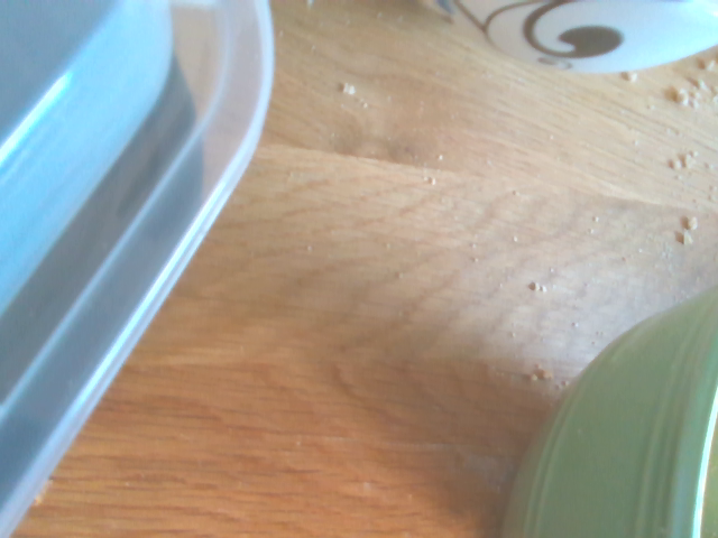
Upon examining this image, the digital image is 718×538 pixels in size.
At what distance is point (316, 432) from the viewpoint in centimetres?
14.1

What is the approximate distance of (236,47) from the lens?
0.149 metres

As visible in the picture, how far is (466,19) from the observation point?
150 millimetres

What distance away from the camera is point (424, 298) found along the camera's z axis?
0.162 meters

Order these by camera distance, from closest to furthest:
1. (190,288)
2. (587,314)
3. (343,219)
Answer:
(190,288)
(343,219)
(587,314)

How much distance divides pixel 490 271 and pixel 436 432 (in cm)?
4.4

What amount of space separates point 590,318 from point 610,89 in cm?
7.7

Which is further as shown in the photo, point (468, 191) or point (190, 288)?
point (468, 191)

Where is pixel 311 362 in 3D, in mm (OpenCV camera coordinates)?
(-10, 21, 144)

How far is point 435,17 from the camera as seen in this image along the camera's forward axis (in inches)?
7.17

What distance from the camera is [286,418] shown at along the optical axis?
13.8cm

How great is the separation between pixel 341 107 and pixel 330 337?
0.182 ft

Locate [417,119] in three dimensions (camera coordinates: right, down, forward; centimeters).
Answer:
(1.5, -3.7, 17.3)

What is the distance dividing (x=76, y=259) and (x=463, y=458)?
0.312 feet

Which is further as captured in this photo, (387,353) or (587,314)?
(587,314)

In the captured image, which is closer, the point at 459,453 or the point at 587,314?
the point at 459,453

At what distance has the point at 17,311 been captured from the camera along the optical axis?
116 millimetres

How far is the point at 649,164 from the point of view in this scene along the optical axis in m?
0.219

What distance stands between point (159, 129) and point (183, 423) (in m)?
0.058

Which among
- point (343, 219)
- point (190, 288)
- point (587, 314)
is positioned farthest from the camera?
point (587, 314)

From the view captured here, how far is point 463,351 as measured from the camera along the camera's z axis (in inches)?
6.51

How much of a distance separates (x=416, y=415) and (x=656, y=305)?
95mm

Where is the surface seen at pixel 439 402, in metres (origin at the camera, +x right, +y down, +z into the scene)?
(0.018, 0.033, 0.159)
